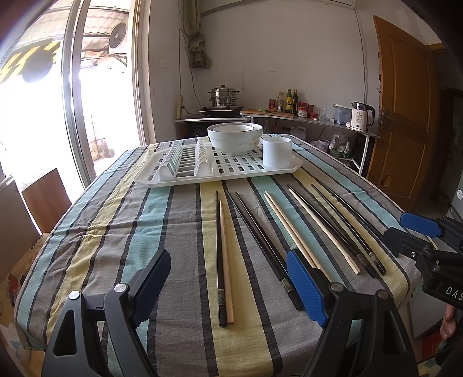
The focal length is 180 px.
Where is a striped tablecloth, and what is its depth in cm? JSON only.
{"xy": [162, 232], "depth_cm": 23.5}
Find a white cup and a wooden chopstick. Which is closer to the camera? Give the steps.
White cup: at (276, 151), depth ≈ 36.5 cm
Wooden chopstick: at (225, 261), depth ≈ 19.2 cm
Comparison: 19.2 < 36.5
Closer: wooden chopstick
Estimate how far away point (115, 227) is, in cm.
24.3
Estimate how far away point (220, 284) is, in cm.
16.5
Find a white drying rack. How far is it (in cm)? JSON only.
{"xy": [174, 177], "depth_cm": 35.6}
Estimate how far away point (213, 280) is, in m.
0.17
